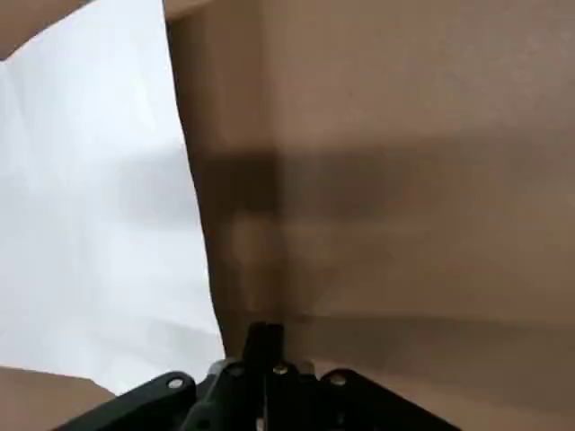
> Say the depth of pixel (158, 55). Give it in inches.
5.8 in.
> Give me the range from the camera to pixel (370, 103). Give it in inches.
4.9 in.
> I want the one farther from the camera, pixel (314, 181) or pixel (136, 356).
Pixel (136, 356).
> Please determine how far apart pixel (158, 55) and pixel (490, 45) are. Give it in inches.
4.9 in.
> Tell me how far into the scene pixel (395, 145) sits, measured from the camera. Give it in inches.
4.9 in.
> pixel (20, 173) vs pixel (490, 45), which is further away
Pixel (20, 173).
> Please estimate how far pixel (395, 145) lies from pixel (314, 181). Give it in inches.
1.4 in.
